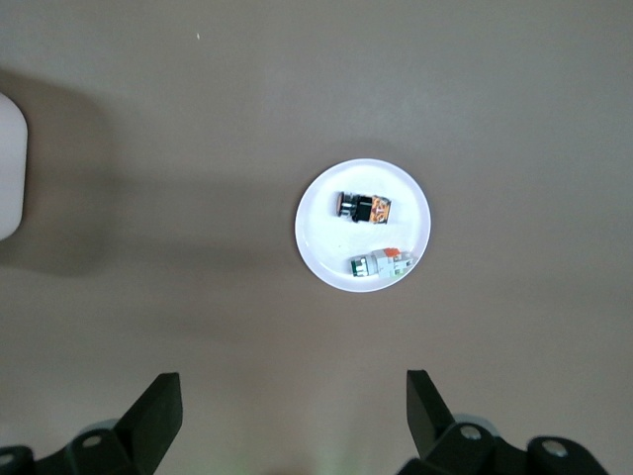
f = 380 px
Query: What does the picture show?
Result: Two small cylindrical objects, one black and orange and one pale with an orange patch, sit on a round white plate on a grey-brown surface, with dark gripper fingers at the bottom.
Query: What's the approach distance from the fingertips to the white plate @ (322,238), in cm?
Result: 37.7 centimetres
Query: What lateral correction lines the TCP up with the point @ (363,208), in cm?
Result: 7.2 centimetres to the right
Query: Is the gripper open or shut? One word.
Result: Open
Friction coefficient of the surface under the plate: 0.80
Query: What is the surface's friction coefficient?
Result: The surface's friction coefficient is 0.80.
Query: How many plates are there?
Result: There is one plate.
